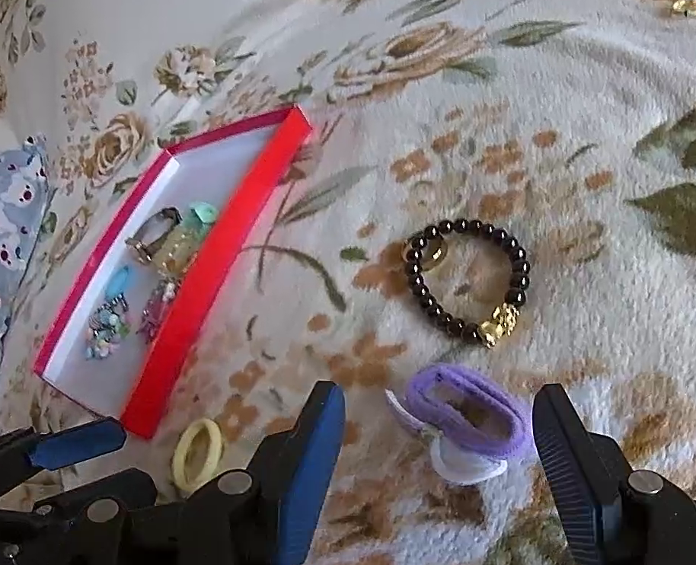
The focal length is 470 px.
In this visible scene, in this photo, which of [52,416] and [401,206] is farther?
[52,416]

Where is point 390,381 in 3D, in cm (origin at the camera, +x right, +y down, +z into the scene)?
(1.7, 4.1, 18.8)

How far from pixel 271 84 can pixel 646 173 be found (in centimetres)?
44.1

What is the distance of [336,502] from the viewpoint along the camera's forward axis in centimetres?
16.5

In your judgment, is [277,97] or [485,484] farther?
[277,97]

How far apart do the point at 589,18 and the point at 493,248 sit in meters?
0.211

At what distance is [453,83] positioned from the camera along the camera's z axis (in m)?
0.300

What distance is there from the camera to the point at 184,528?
6.9 centimetres

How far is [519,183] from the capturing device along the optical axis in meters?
0.217

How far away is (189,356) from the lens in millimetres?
293

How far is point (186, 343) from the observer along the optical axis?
29.6 centimetres

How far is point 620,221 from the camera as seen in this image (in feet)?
0.556

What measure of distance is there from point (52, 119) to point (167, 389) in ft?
2.420

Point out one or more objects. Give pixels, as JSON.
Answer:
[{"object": "purple hair tie", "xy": [472, 410]}, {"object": "dark bead bracelet", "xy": [470, 279]}]

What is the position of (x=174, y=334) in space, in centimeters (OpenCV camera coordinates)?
(-11.4, 3.4, 29.1)

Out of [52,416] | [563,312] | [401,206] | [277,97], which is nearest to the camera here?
[563,312]

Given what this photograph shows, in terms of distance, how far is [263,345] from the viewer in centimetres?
25.2

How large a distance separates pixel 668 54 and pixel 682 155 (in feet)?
0.303
